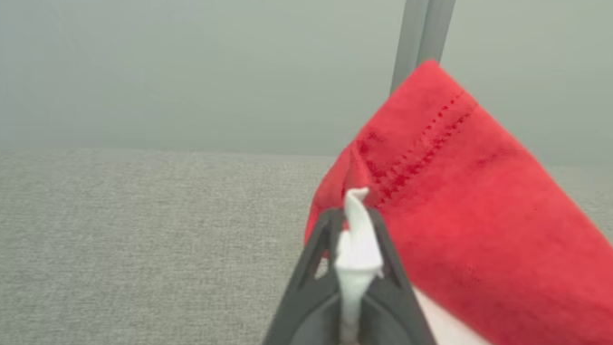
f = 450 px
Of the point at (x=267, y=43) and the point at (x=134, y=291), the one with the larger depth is the point at (x=267, y=43).
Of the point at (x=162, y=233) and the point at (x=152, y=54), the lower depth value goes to the point at (x=162, y=233).
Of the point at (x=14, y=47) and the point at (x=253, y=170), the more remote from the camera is the point at (x=14, y=47).
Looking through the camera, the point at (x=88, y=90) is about 0.583 meters away.
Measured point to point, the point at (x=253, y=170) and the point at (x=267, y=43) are 0.311 meters apart.
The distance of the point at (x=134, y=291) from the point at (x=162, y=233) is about 0.043 meters.
